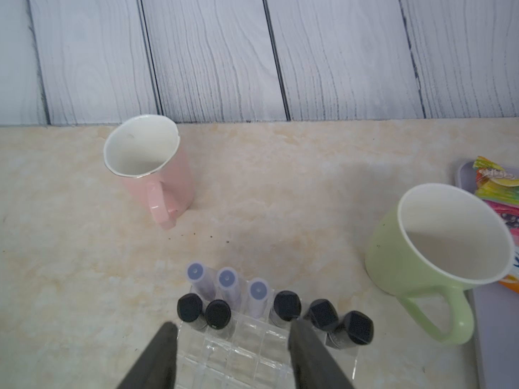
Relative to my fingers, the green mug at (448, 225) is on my right.
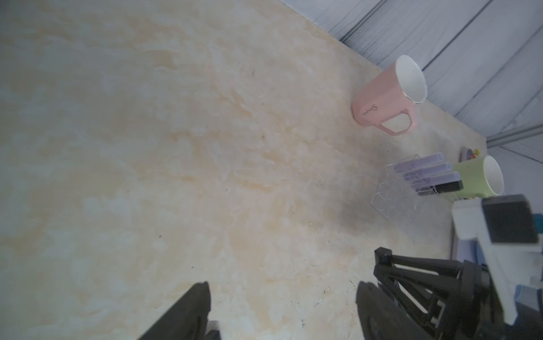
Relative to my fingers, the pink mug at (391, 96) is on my right.
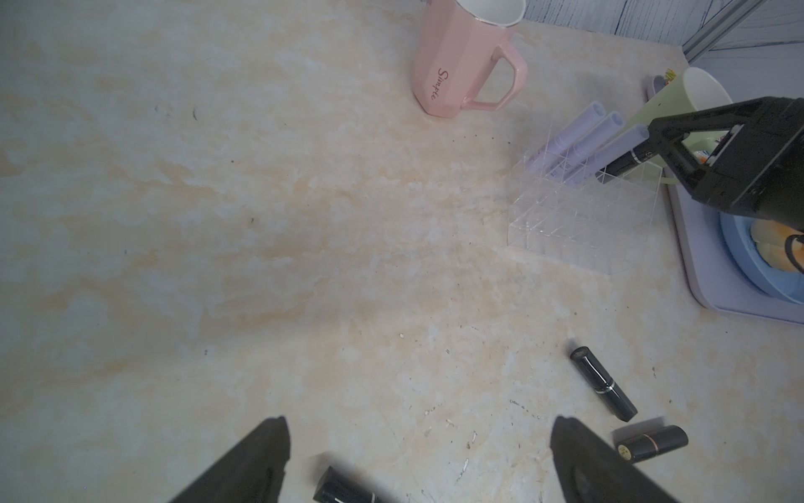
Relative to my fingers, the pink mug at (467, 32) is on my right.
